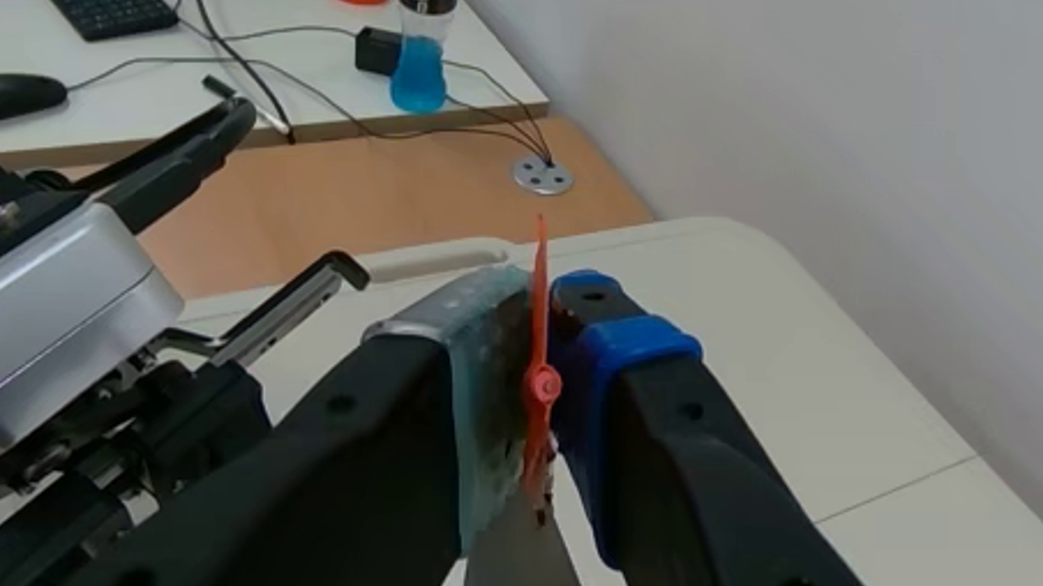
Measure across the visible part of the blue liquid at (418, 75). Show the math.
Physical size ~ 9.1 cm
Edges: (418, 38), (418, 111)
Apparent size = 111 - 38 = 73 px
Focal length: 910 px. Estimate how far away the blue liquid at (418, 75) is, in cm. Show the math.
Depth = focal length * physical size / apparent size = 910 * 9.1 / 73 = 113.4 cm
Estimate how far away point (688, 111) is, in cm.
100.6
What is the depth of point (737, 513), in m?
0.073
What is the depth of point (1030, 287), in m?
0.693
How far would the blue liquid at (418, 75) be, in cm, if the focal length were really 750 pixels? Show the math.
Depth = focal length * physical size / apparent size = 750 * 9.1 / 73 = 93.5 cm
